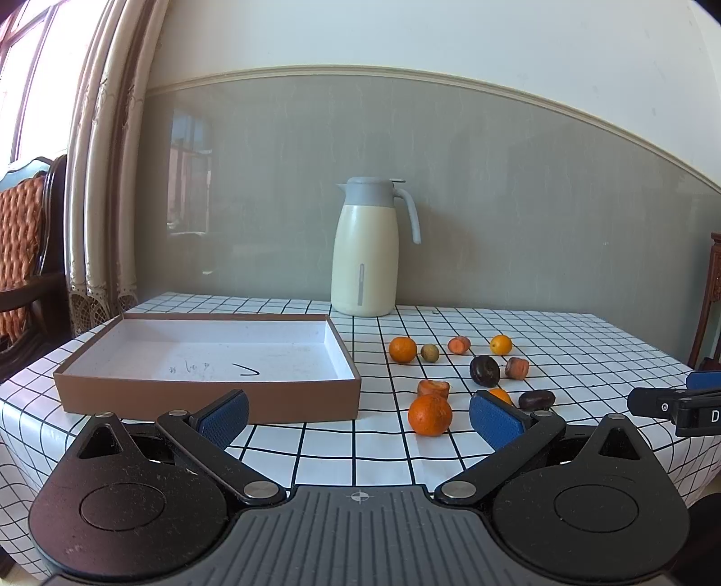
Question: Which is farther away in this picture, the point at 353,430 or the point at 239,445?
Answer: The point at 353,430.

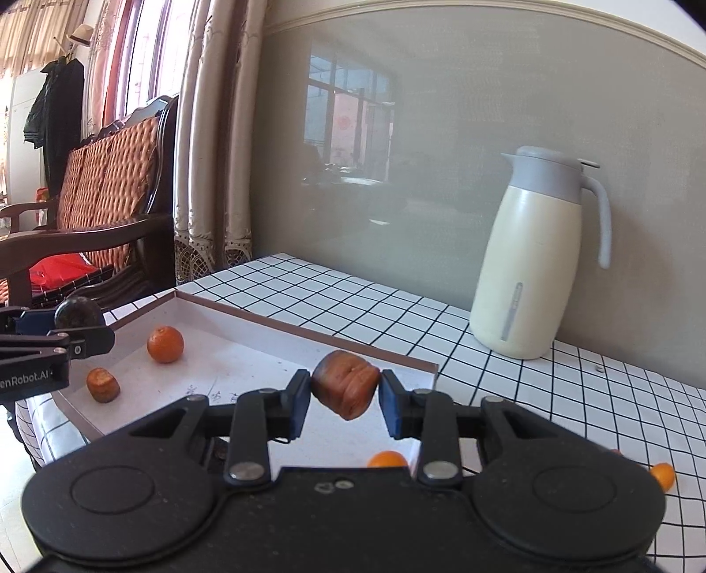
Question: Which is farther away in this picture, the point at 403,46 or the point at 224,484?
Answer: The point at 403,46.

